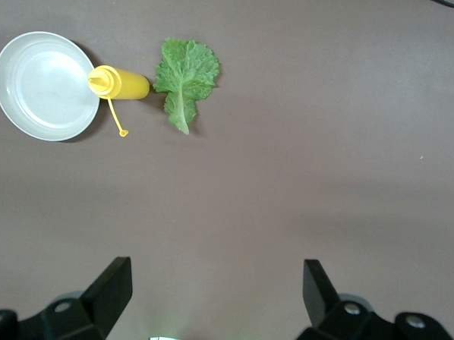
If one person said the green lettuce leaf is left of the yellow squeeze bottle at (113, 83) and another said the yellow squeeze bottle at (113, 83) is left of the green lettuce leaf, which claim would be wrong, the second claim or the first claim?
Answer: the first claim
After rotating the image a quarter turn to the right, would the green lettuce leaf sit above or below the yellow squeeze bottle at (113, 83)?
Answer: below
